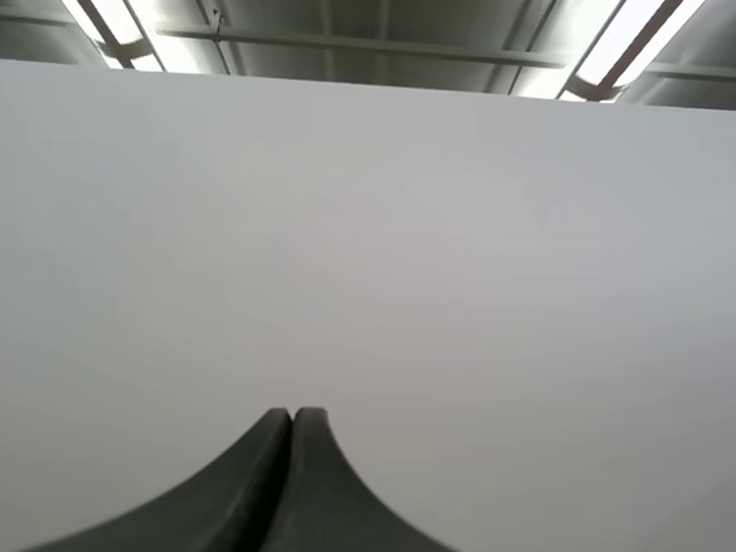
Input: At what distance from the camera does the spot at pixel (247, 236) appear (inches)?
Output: The spot at pixel (247, 236) sits about 14.6 in away.
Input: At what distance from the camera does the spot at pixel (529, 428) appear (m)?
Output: It's roughly 0.356 m from the lens.
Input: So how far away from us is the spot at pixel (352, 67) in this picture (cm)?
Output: Maybe 240.0 cm.
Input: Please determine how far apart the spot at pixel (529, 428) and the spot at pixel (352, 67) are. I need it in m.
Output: My estimate is 2.323 m.
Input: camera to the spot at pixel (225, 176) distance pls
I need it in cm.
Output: 37.6 cm or so.
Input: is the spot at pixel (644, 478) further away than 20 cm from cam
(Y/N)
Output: Y
